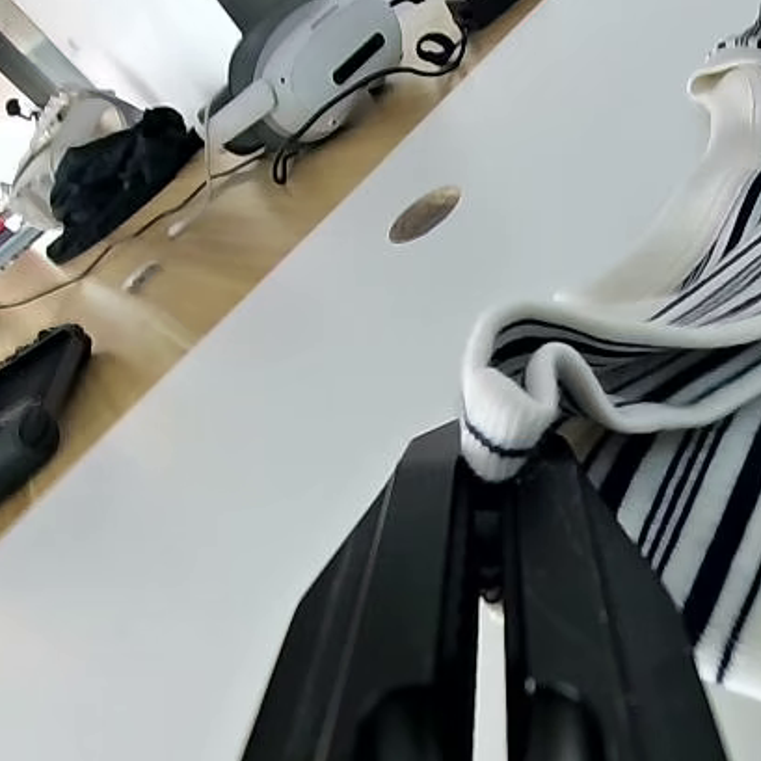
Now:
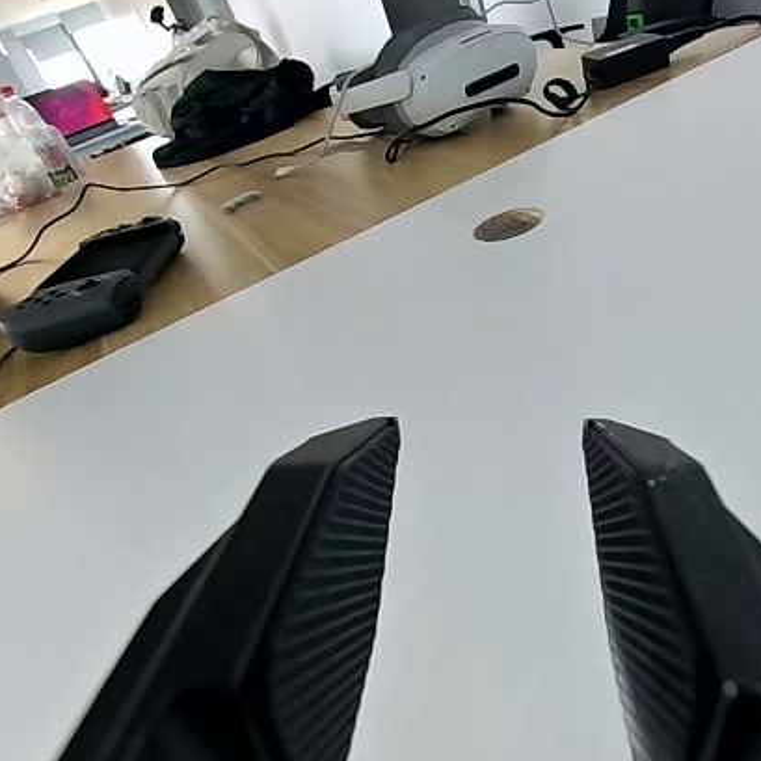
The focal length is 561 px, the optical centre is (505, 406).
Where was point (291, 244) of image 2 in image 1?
[200, 310]
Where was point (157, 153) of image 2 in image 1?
[50, 251]
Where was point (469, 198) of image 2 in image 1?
[375, 195]
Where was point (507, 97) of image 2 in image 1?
[379, 71]
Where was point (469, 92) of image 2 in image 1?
[338, 79]
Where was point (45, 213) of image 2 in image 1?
out of view
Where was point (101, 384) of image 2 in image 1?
[36, 540]
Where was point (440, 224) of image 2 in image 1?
[352, 233]
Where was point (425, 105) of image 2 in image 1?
[295, 109]
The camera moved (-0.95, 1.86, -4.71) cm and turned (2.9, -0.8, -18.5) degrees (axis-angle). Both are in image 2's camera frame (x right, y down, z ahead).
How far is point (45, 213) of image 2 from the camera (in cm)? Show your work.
In image 1: out of view, so can't triangulate
Depth by eye: about 93.9 cm
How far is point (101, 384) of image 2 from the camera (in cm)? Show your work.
In image 1: (36, 540)
Lens distortion: small
With the camera's turn undone = (36, 540) rotated by (-2.9, 0.8, 18.5) degrees = (24, 413)
Parallax in x = 24 - 101 = -77 px
Pixels from centre = 24 - 505 = -481 px
Depth = (focal length * move right - pixels from centre * move ahead) / parallax = (561 * (-0.95) - (-481) * (-4.71)) / (-77) = (-532.95 - 2265.51) / (-77) = -2798.46 / (-77) = 36.3 cm
